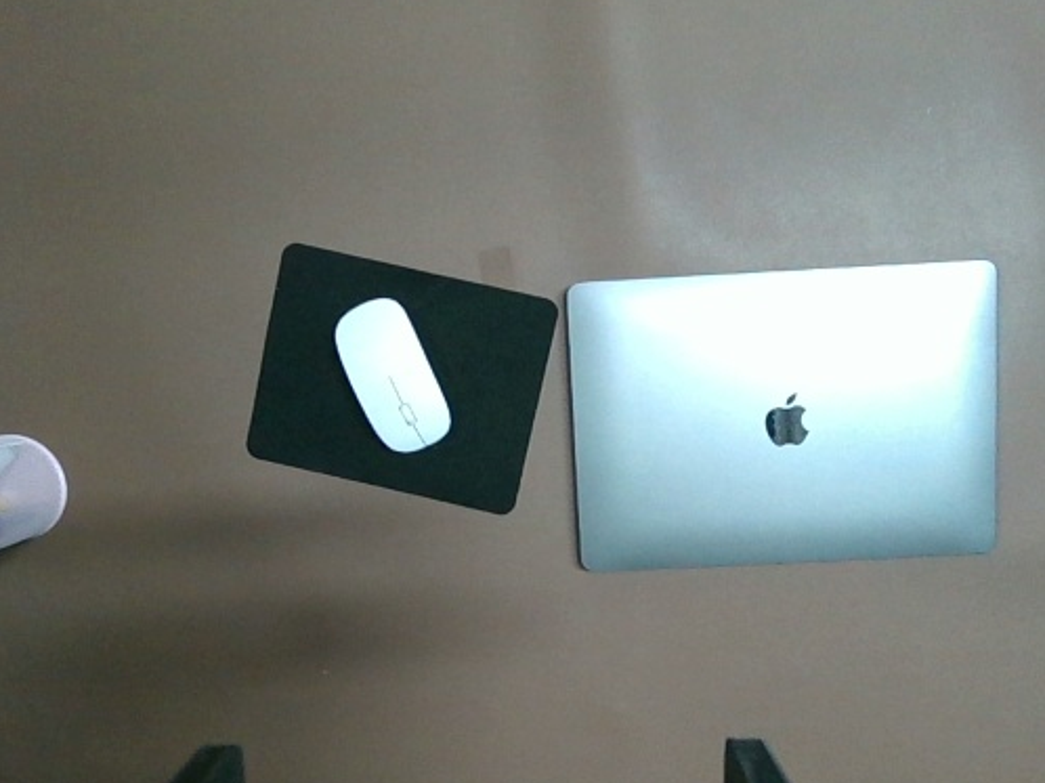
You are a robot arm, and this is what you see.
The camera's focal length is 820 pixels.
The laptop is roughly 0.209 metres across.
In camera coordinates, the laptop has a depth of 0.585 metres.
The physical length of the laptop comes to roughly 0.303 metres.
